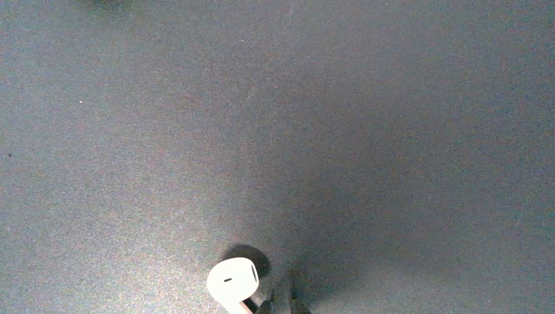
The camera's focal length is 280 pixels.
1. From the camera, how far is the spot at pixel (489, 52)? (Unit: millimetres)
Roughly 102 mm from the viewpoint.
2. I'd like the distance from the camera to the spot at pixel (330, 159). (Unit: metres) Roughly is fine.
Close to 0.11 m.
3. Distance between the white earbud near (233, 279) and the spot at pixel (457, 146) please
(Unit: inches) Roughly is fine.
I'd say 4 in.
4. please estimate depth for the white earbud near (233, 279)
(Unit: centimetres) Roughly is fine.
Approximately 11 cm.
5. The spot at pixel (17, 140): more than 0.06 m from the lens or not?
Yes
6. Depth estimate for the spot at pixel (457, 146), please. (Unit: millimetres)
Close to 104 mm.
